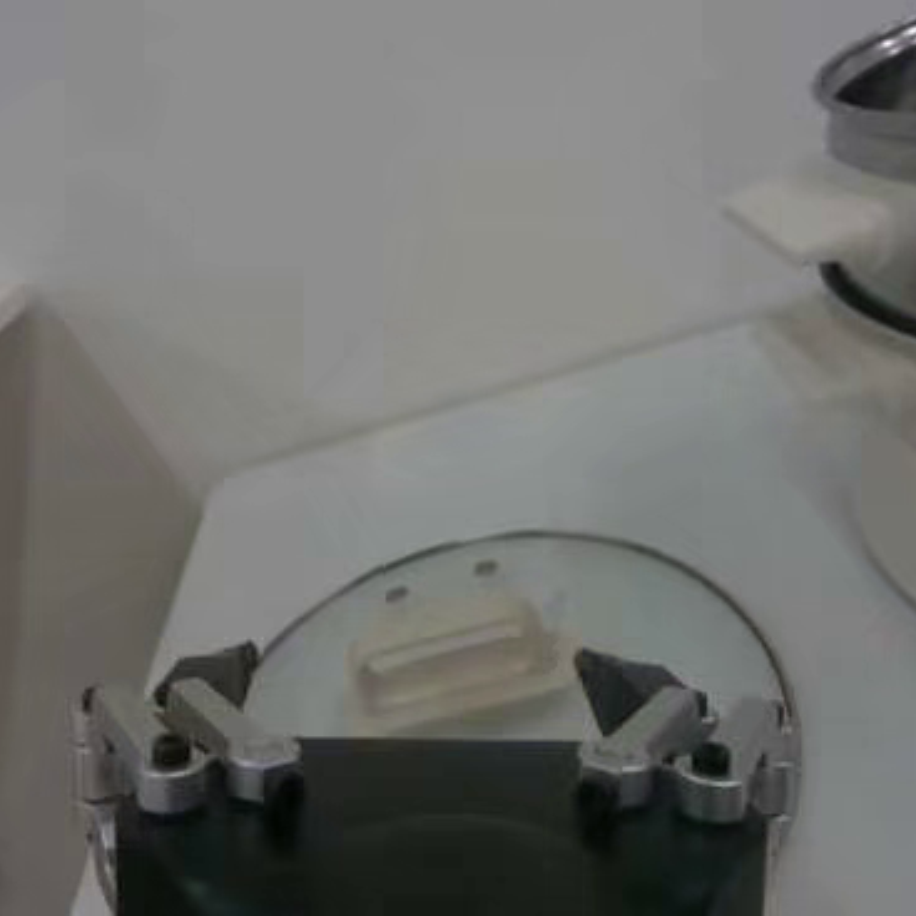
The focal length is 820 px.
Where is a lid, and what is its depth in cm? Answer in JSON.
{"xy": [429, 655], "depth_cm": 37.6}
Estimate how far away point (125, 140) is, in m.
0.590
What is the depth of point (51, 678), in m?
0.842
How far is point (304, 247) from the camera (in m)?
0.624
